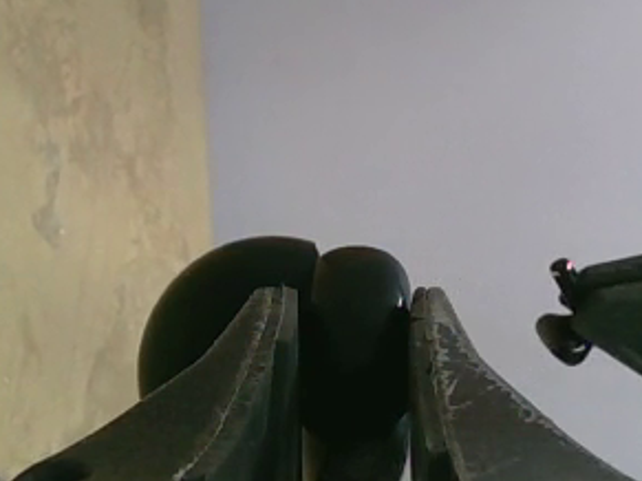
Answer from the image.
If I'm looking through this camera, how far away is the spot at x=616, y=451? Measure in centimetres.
It's roughly 81.1 centimetres from the lens.
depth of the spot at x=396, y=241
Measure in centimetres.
Depth: 81.7 centimetres.
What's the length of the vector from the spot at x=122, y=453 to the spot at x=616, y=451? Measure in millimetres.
Best guess: 809 millimetres.
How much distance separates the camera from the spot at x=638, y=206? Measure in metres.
The camera is 0.795 metres from the spot at x=638, y=206.
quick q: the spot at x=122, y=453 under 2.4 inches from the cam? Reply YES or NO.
NO.
